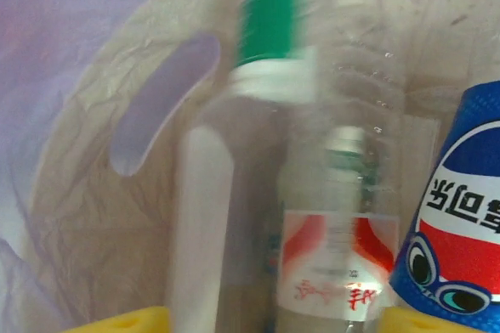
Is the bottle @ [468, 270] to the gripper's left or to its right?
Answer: Right!
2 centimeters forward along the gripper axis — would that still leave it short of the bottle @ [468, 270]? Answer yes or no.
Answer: no
